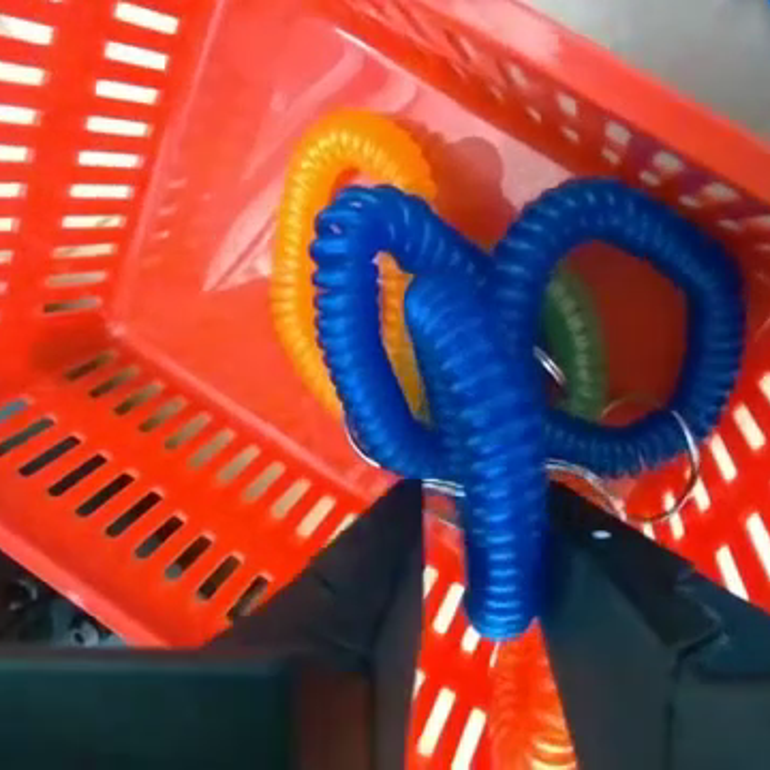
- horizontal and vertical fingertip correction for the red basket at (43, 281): Left: 88 mm, then up: 28 mm
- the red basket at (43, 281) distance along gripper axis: 48 mm
